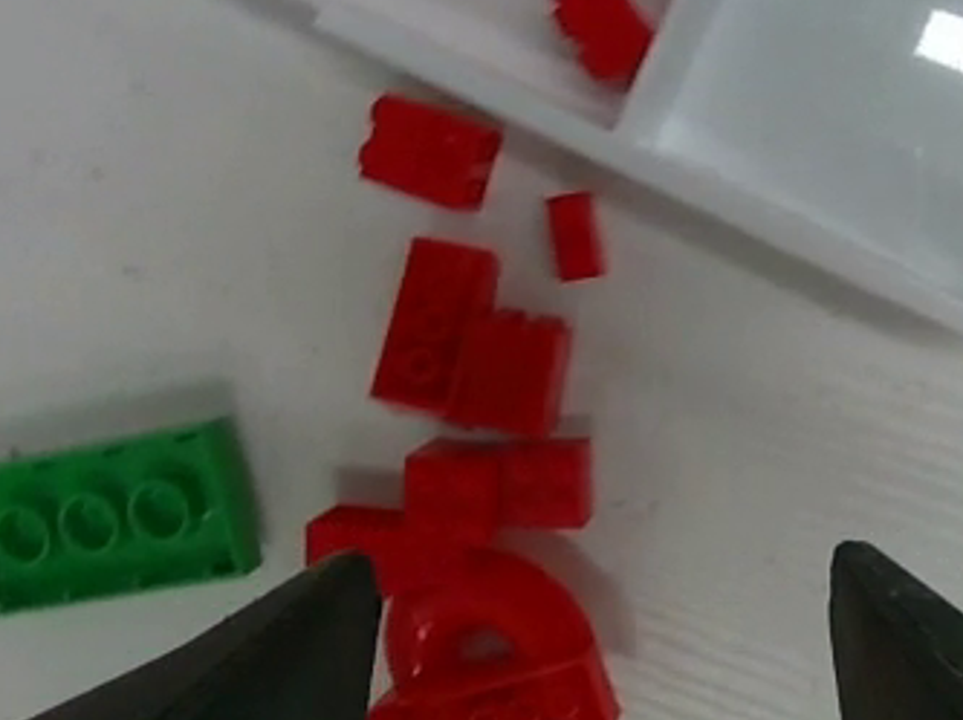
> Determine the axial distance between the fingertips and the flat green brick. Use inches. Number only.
2.2
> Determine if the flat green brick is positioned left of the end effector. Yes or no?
Yes
